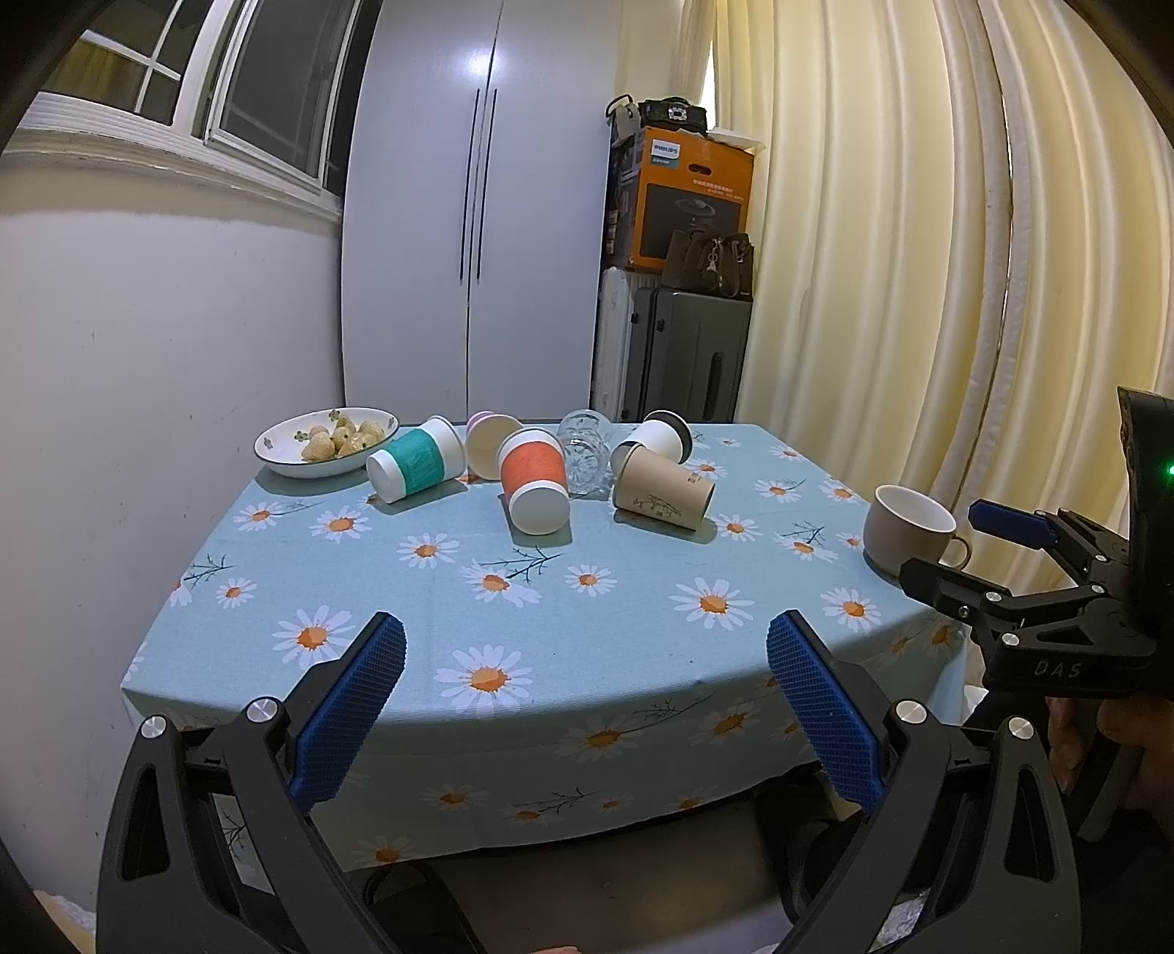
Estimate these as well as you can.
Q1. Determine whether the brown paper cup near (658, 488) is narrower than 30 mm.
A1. no

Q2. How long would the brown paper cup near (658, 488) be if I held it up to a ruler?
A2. approximately 90 mm

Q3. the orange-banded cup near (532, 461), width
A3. approximately 59 mm

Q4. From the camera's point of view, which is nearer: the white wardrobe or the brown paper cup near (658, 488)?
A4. the brown paper cup

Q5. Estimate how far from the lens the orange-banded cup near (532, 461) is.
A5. approximately 416 mm

